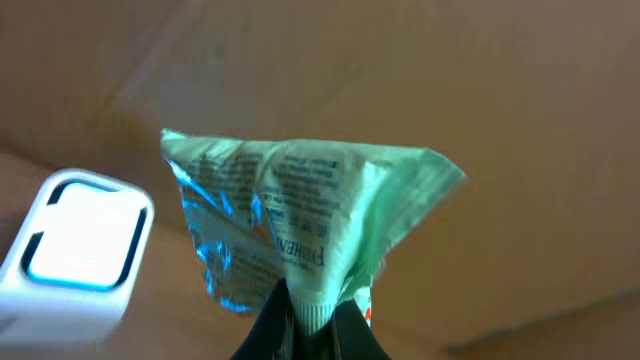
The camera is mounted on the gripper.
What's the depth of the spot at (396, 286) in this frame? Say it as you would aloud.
Fifty-five centimetres

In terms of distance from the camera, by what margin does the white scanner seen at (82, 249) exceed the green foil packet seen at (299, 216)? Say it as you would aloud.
Seventeen centimetres

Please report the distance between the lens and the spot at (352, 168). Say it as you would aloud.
Eight centimetres

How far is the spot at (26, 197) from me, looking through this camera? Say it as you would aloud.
Thirty centimetres

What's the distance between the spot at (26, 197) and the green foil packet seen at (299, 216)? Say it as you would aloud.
Thirty-five centimetres

